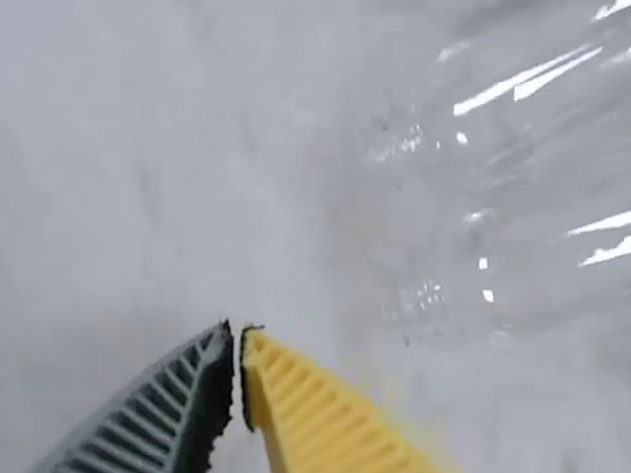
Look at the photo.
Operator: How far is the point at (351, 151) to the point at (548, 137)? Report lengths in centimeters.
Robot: 5.5 cm
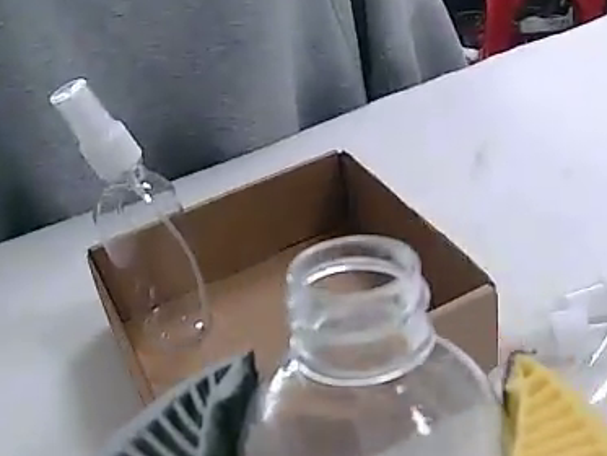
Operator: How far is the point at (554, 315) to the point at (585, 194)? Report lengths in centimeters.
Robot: 10.7 cm
